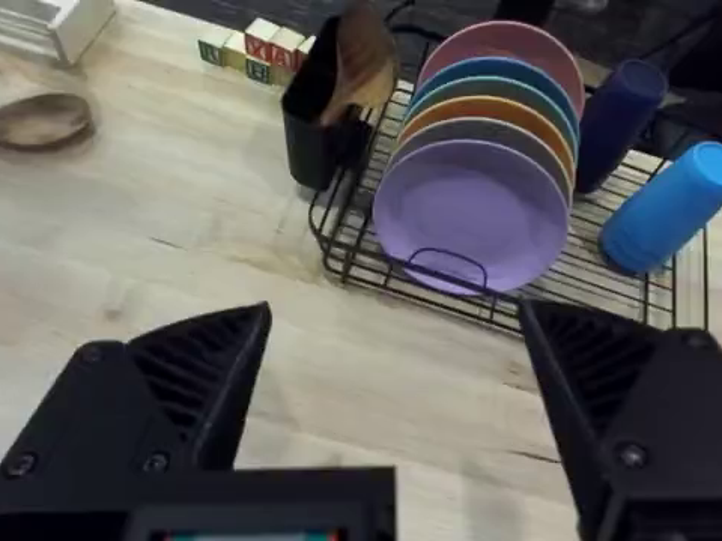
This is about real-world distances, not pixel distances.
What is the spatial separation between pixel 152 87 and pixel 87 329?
297mm

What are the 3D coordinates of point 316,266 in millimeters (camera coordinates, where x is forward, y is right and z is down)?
(554, -44, -4)

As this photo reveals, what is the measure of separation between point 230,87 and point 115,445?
23.25 inches

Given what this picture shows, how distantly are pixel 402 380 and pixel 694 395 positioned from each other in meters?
0.383

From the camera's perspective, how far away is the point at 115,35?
671 mm

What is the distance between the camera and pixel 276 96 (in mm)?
656

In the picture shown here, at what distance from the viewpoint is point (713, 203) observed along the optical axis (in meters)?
0.478

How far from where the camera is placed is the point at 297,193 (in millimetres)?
594

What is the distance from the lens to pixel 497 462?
48.4 centimetres

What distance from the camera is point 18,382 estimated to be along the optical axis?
0.469 meters

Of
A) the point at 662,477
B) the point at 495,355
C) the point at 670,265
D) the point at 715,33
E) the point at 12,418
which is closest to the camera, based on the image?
the point at 662,477

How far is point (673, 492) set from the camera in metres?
0.114

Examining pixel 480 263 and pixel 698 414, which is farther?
pixel 480 263

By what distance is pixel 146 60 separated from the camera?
657 millimetres

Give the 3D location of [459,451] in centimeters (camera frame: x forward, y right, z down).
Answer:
(48.4, 8.7, 16.0)

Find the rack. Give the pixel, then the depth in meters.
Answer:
[396,263], 0.519 meters

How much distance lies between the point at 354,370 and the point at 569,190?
0.822ft

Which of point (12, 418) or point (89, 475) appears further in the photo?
point (12, 418)
